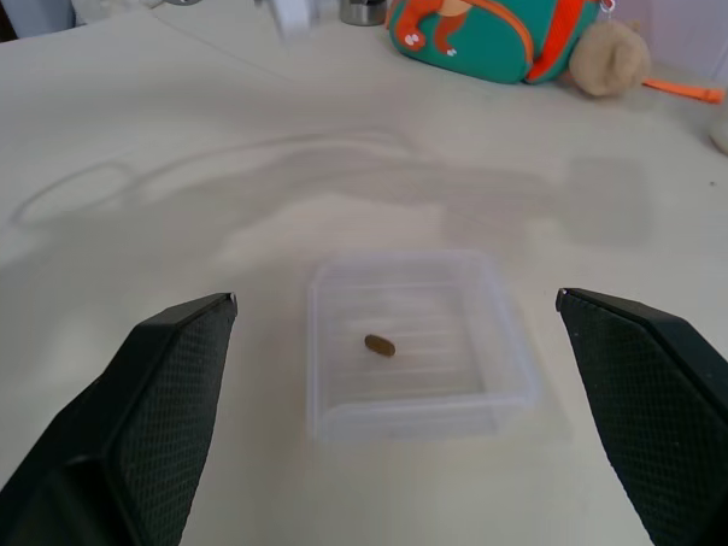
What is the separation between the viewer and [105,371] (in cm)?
6.6

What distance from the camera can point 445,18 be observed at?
22.29 inches

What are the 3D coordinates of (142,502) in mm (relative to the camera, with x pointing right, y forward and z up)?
(-28, 61, -29)

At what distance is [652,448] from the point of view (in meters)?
0.07

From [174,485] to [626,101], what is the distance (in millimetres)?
640

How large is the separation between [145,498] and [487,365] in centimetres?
24.0

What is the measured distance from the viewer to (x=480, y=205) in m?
0.40

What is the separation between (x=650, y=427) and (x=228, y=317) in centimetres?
7.7

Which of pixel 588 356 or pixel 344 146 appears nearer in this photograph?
pixel 588 356

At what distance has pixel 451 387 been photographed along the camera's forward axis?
268mm

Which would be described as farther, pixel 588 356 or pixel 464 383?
pixel 464 383

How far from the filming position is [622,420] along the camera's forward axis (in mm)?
79

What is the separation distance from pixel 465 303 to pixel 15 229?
1.093 feet

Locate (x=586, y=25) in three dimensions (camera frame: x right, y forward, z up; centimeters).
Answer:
(25.0, 53.1, 27.8)

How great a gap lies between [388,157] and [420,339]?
212 millimetres

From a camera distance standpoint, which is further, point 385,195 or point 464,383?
point 385,195

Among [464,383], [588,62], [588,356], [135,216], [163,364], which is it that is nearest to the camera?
[163,364]

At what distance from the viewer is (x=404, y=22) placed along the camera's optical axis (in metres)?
0.60

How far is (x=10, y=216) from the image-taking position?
0.36 metres

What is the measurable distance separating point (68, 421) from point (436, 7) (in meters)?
0.62

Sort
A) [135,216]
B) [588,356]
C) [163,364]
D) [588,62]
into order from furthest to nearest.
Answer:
[588,62] → [135,216] → [588,356] → [163,364]

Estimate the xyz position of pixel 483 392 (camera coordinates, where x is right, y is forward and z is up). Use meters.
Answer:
(0.066, 0.264, -0.066)

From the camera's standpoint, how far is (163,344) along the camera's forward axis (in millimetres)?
71
